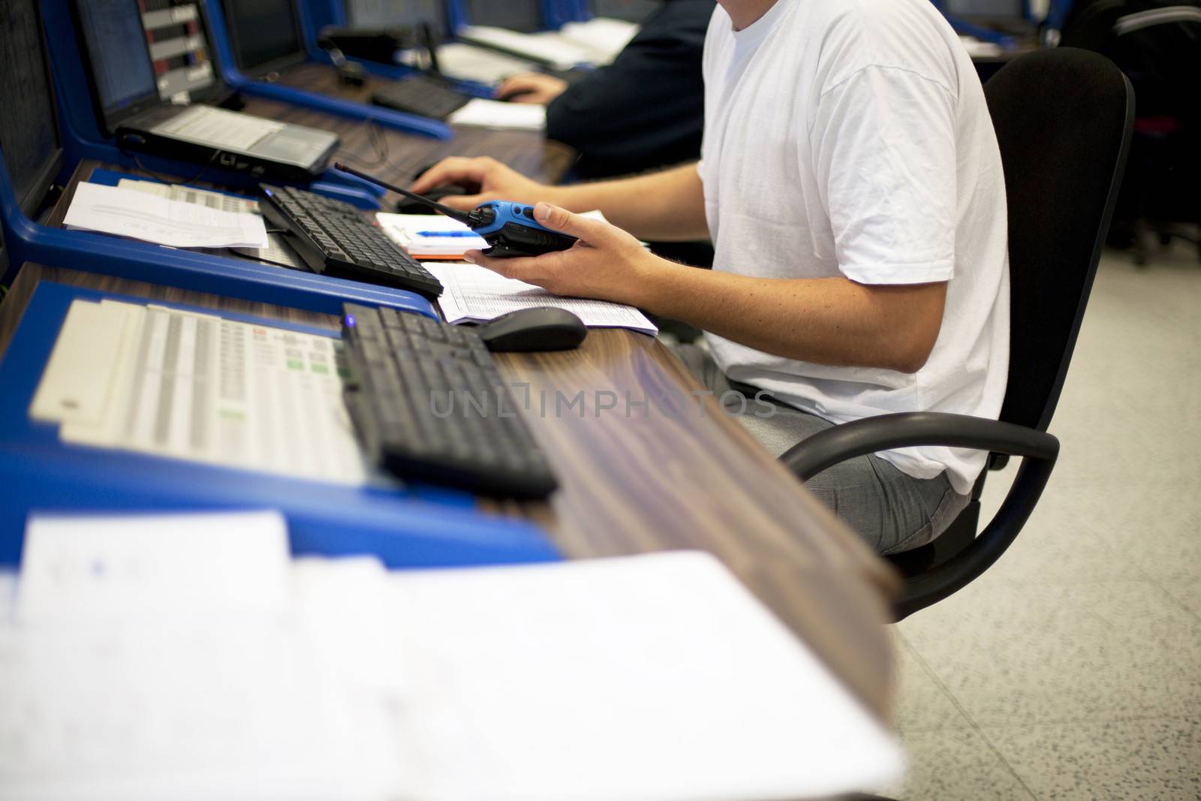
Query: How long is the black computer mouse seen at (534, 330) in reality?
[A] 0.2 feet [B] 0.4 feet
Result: [B]
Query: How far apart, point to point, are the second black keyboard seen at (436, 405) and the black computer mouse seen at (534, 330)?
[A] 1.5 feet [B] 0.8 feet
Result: [B]
